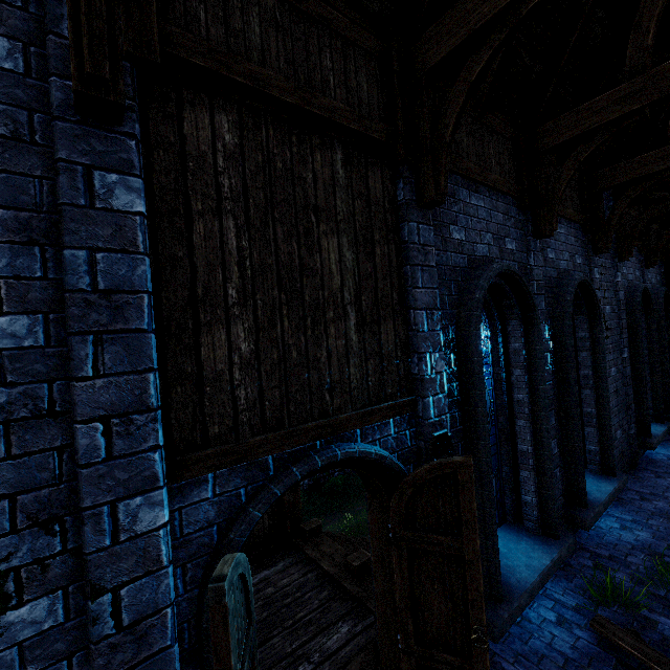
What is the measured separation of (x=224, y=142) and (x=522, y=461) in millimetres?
5747

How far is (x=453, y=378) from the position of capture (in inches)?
162

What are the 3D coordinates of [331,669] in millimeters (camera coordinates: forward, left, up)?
(3957, 43, -3951)

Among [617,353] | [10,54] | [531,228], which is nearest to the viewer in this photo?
[10,54]

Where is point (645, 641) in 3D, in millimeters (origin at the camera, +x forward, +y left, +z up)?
(3854, -3571, -3522)

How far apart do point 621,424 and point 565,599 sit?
536 cm

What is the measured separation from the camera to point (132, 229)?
206 centimetres

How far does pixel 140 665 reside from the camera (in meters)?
1.96

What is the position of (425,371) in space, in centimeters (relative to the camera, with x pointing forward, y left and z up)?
(369, -100, -40)

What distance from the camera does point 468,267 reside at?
445cm

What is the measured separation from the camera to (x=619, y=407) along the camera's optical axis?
26.8 ft

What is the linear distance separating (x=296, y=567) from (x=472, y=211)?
20.9 feet

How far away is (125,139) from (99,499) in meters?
2.14

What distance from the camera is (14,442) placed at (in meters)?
1.74

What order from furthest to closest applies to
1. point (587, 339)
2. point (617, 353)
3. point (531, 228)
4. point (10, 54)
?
point (617, 353) > point (587, 339) > point (531, 228) > point (10, 54)

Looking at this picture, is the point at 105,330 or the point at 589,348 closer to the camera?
the point at 105,330

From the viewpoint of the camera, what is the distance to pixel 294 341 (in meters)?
2.87

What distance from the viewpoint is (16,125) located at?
1816mm

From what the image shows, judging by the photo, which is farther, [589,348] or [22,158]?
[589,348]

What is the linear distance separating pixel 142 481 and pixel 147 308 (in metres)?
1.05

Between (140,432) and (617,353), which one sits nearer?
(140,432)

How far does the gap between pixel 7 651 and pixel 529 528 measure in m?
5.99

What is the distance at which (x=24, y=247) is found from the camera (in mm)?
1809
